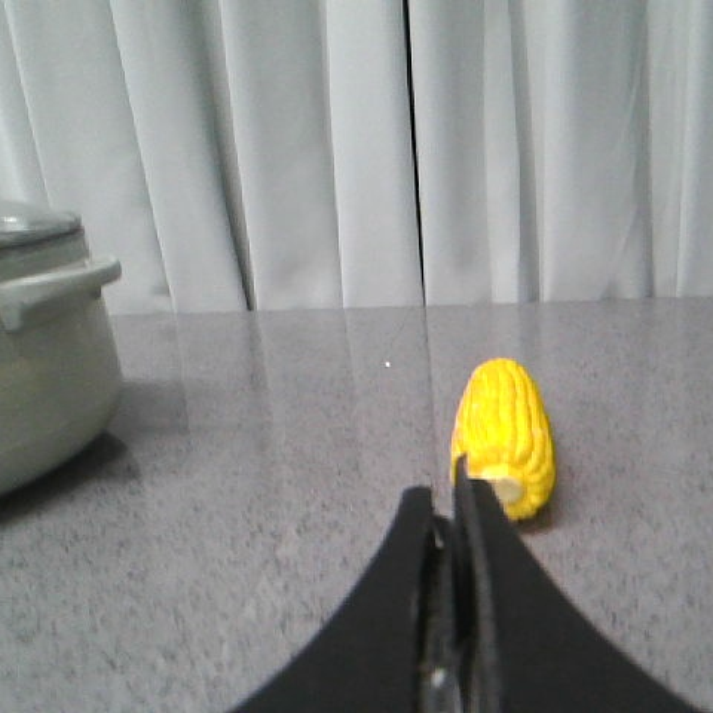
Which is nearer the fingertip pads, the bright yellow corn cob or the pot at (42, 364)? The bright yellow corn cob
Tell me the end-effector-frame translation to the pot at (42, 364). 216 mm left; 81 mm down; 267 mm forward
